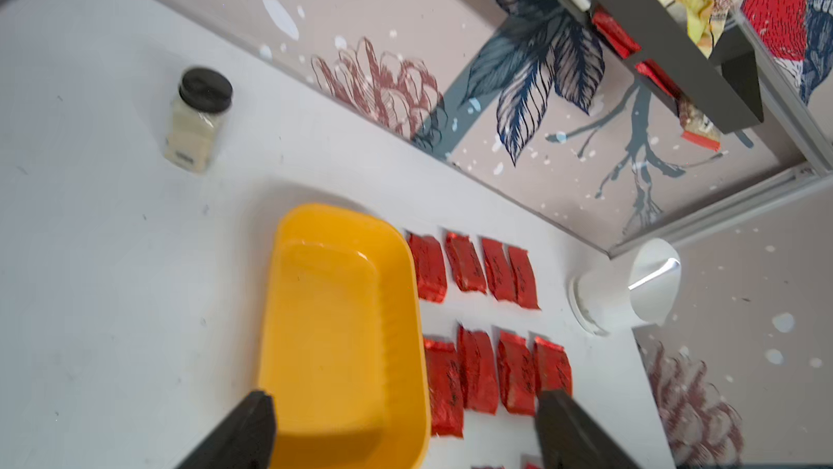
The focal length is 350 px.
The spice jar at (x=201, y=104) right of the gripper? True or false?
false
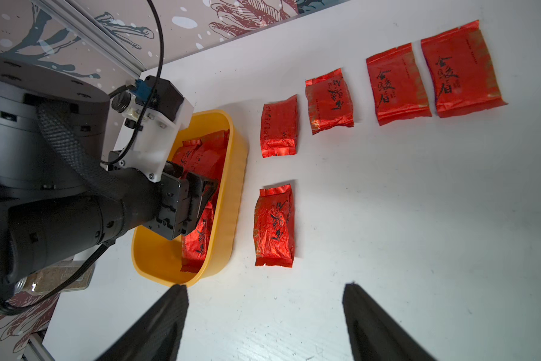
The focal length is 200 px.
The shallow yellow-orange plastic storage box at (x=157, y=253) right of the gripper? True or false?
false
